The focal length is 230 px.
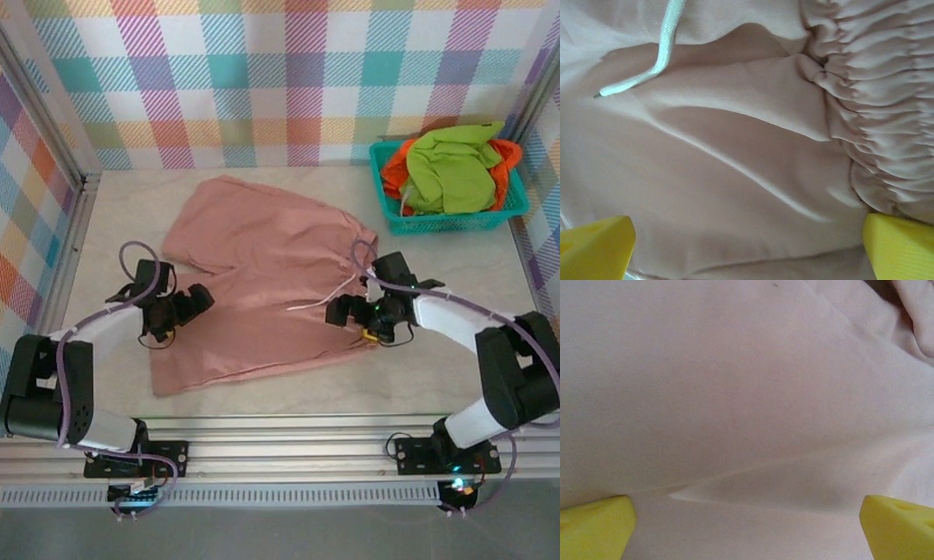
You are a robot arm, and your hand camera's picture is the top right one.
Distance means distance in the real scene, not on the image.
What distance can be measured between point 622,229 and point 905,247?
3.82 inches

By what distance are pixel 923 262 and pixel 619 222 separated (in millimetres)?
99

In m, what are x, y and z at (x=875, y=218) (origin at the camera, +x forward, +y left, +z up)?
(0.085, -0.049, -0.029)

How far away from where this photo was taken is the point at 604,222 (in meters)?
0.084

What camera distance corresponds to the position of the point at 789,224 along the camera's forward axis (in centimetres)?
12.0

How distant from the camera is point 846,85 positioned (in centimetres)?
8.5

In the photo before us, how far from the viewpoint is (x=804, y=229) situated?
0.117m

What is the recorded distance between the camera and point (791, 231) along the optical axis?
0.395 ft

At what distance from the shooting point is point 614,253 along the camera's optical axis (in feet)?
0.266

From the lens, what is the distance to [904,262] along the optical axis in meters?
0.071

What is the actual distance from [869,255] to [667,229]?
0.428 ft

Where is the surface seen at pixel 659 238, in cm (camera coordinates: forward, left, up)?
(16.6, 6.2, -7.1)

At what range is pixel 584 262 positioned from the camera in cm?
6.7

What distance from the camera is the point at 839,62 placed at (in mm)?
84

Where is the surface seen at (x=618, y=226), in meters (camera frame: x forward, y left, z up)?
(0.084, 0.046, -0.032)

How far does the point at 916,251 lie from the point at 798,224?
0.058 meters
